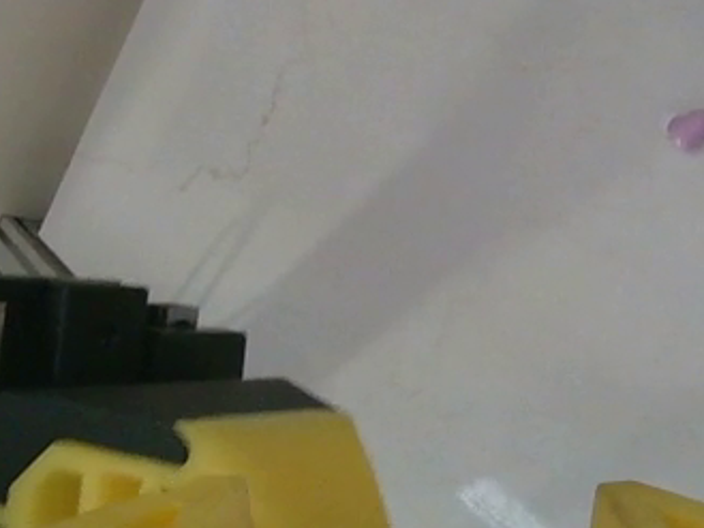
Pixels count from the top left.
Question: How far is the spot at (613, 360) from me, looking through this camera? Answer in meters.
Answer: 0.409

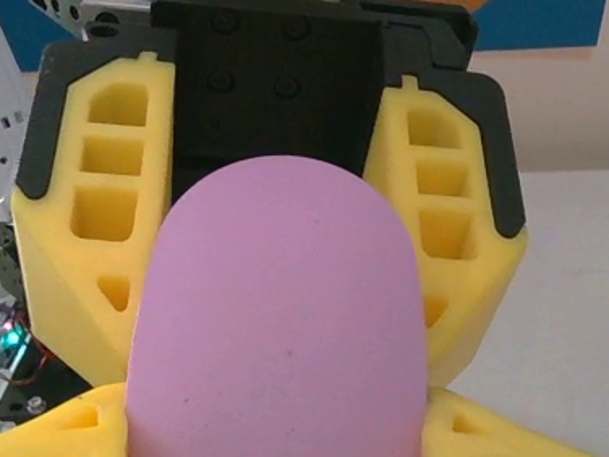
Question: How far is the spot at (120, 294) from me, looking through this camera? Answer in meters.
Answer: 0.101

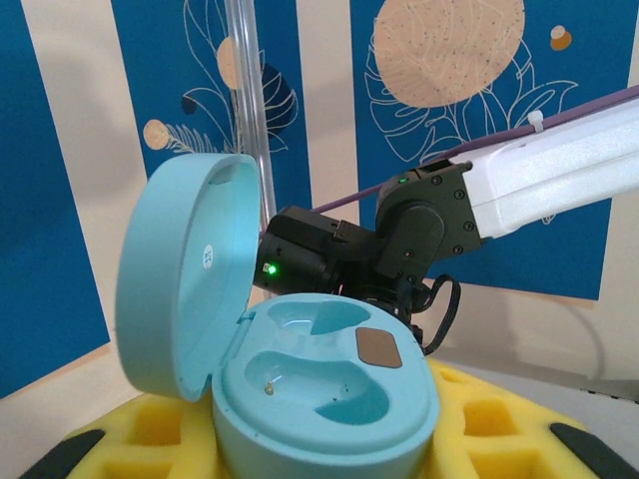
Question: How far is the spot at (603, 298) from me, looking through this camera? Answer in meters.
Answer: 0.619

